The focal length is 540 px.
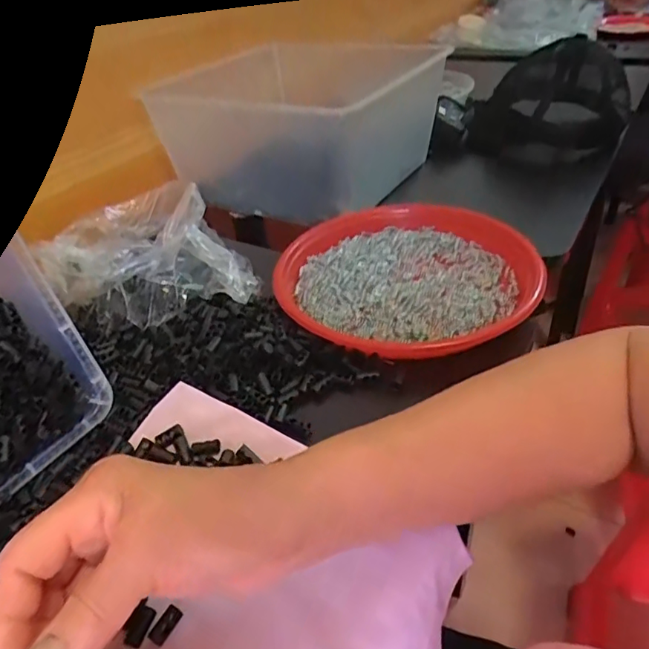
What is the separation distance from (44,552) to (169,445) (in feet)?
0.480

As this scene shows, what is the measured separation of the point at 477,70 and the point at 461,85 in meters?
0.256

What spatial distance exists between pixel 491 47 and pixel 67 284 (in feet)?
3.436

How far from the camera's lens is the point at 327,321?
1.550 feet

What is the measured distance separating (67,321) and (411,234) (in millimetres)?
349

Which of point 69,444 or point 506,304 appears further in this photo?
point 506,304

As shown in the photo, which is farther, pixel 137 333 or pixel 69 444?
pixel 137 333

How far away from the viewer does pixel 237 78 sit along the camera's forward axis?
71.5 cm

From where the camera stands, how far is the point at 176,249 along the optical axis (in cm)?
47.1

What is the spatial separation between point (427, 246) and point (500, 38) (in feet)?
2.709

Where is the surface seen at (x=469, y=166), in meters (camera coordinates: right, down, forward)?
(0.227, -0.247, 0.852)

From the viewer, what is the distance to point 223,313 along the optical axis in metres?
0.467

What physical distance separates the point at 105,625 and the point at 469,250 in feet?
1.476

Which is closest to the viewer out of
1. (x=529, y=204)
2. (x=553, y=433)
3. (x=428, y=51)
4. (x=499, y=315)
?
(x=553, y=433)

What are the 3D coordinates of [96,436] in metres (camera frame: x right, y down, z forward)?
(-0.157, 0.077, 0.376)

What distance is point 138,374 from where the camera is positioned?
0.435 metres

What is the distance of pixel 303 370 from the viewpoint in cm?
42.0

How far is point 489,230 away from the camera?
54.9cm

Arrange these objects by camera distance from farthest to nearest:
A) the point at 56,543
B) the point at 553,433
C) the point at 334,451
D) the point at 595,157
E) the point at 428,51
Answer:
the point at 595,157
the point at 428,51
the point at 553,433
the point at 334,451
the point at 56,543

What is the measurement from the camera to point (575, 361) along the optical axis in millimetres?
315

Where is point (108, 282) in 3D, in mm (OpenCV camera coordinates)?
(-188, -37, 475)

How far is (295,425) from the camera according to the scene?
0.383m

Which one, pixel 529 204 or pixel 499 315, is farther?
pixel 529 204
